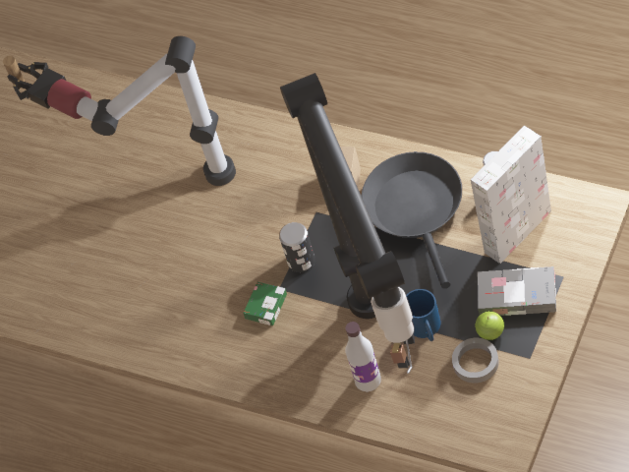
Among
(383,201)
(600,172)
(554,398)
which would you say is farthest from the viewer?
(600,172)

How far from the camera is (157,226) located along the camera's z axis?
17.797 ft

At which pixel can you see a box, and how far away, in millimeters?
(264, 303), 5220 millimeters

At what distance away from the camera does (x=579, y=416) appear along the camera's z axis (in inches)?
233.80

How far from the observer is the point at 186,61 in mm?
5055

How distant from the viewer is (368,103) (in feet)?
21.717

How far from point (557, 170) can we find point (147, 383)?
4.263 ft

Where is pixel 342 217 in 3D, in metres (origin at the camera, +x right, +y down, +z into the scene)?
(0.057, -0.037, 4.631)

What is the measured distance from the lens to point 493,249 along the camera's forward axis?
5.169 m

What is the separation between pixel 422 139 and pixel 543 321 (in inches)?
59.33

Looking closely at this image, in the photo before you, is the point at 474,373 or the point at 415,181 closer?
the point at 474,373

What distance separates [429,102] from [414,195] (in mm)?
1277

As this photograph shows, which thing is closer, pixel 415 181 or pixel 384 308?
pixel 384 308

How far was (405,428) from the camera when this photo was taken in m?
5.010

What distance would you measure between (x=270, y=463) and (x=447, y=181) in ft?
3.562

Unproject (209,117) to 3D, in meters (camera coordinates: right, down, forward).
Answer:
(-0.245, -0.277, 5.279)

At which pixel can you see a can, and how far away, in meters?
(297, 247), 5.190 meters

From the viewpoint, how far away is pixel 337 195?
15.204 feet

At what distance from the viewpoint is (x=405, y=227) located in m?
5.298
